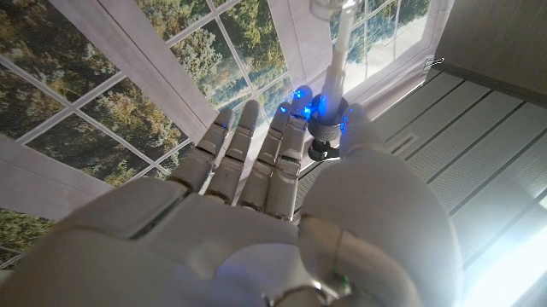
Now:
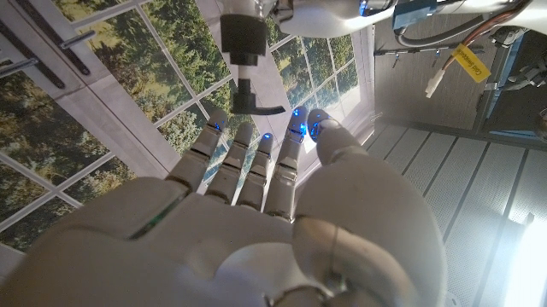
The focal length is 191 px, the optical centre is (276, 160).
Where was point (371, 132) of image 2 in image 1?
[419, 83]
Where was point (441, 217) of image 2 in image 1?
[463, 187]
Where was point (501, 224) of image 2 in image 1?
[525, 208]
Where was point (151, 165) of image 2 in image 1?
[166, 91]
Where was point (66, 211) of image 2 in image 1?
[87, 128]
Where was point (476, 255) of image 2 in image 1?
[483, 229]
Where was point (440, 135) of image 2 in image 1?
[503, 95]
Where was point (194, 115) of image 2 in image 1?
[212, 36]
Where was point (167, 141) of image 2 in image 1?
[181, 66]
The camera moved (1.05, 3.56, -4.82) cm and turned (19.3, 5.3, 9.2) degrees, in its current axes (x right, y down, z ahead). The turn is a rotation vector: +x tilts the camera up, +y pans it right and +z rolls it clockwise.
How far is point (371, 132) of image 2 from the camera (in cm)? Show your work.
Same point in image 1: (419, 83)
Lens distortion: small, but non-square pixels can throw off triangulation
Estimated depth: about 102.7 cm
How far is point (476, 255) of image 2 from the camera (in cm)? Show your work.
Same point in image 1: (483, 229)
Lens distortion: small, but non-square pixels can throw off triangulation
Estimated depth: about 103.0 cm
